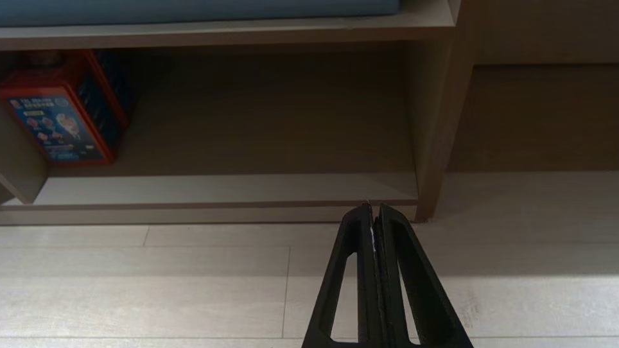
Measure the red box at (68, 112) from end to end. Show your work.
True span ≈ 16.4 cm
Edge pixels: (30, 136), (103, 91)
Span in the image = sqrt((103 - 30)^2 + (136 - 91)^2) = 86 px
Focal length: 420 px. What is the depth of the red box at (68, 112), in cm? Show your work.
Depth = focal length * true span / span in the image = 420 * 16.4 / 86 = 80.1 cm
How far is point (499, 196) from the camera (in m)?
0.908
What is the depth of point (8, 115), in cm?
77.6
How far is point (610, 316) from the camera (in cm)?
75.3
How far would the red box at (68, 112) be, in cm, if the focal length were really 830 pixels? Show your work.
Depth = focal length * true span / span in the image = 830 * 16.4 / 86 = 158.3 cm
